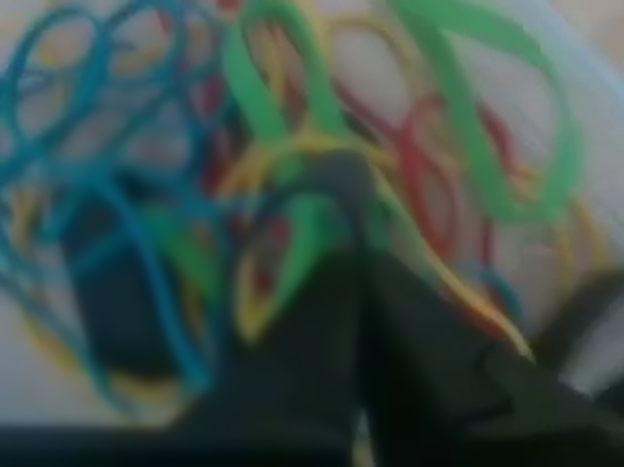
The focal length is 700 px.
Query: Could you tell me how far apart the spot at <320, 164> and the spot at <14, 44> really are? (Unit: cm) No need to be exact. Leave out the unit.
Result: 10
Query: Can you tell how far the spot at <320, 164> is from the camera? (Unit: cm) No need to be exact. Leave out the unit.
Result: 14
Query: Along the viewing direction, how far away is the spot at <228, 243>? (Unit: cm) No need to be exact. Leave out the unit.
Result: 15
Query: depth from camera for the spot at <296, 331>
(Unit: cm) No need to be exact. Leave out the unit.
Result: 8
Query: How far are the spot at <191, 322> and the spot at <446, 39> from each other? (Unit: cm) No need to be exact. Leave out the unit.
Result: 9
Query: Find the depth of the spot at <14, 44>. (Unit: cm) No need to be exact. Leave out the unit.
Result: 18
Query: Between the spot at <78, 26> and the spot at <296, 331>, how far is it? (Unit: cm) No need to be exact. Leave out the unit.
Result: 13
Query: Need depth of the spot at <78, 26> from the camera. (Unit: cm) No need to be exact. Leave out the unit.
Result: 17
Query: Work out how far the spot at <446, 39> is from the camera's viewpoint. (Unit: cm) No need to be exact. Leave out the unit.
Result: 17
